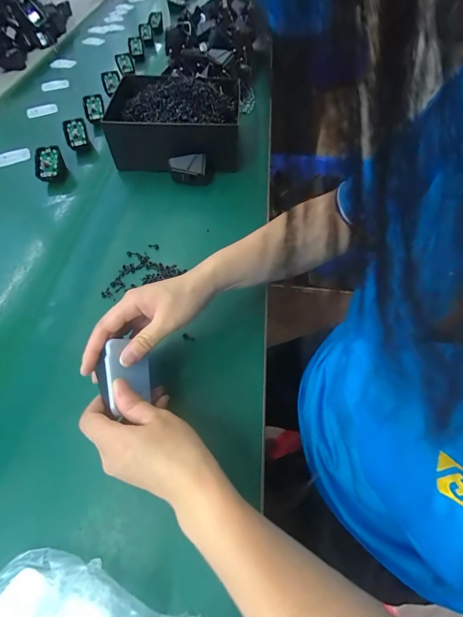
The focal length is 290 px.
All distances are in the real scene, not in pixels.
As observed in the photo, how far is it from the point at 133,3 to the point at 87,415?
1.711 metres

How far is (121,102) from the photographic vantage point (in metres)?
0.541

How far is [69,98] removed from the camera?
82.0 centimetres

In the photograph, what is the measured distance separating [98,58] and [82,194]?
783mm

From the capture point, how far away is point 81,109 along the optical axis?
85.6cm

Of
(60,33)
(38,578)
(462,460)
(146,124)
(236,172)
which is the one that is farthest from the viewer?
(60,33)

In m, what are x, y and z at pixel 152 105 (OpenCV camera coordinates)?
(-0.142, -0.367, 0.532)

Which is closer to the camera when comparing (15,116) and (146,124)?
(146,124)

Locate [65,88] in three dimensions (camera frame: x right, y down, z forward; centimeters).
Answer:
(-44.8, -59.6, 79.9)

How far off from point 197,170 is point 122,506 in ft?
1.621

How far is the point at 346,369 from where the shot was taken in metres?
0.277

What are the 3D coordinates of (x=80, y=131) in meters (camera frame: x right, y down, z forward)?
(-0.308, -0.363, 0.605)

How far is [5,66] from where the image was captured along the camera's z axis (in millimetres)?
829

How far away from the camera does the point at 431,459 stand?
0.558 feet

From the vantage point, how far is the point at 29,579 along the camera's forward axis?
0.239 m

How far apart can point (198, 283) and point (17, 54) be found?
1.061 m

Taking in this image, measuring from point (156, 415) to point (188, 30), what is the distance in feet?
3.771

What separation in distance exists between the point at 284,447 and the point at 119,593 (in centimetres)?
33.7

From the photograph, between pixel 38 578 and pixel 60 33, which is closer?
pixel 38 578

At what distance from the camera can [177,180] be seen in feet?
1.772

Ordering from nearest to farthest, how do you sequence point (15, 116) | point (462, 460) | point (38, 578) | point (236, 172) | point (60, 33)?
point (462, 460)
point (38, 578)
point (236, 172)
point (15, 116)
point (60, 33)

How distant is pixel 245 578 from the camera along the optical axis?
19.5 cm

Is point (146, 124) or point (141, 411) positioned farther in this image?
point (146, 124)
